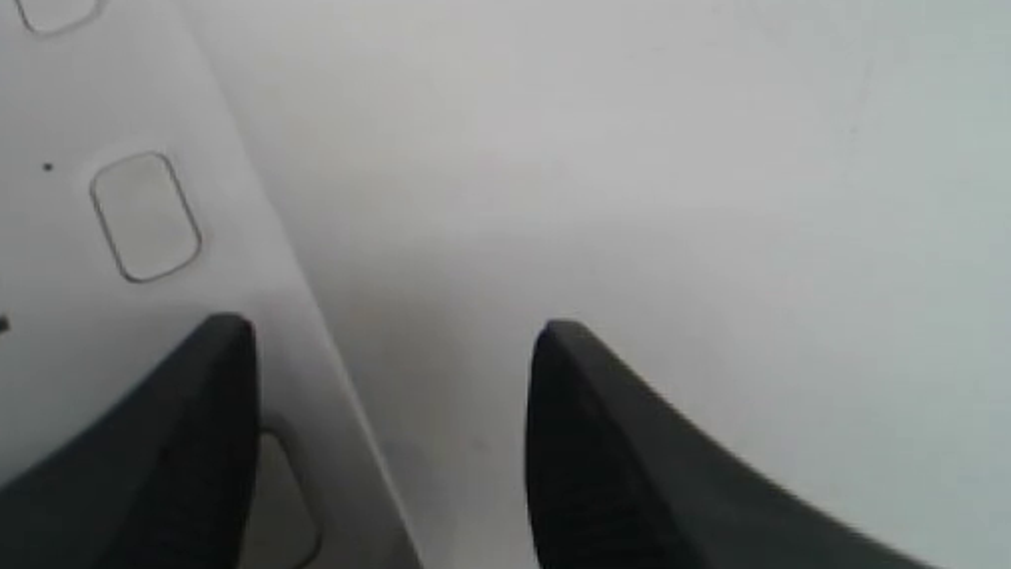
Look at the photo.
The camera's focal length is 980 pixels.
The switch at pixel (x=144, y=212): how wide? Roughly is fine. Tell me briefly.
Measured across, the switch at pixel (x=144, y=212) comes to 11 millimetres.

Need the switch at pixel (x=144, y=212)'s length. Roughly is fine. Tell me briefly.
At its longest, the switch at pixel (x=144, y=212) measures roughly 17 millimetres.

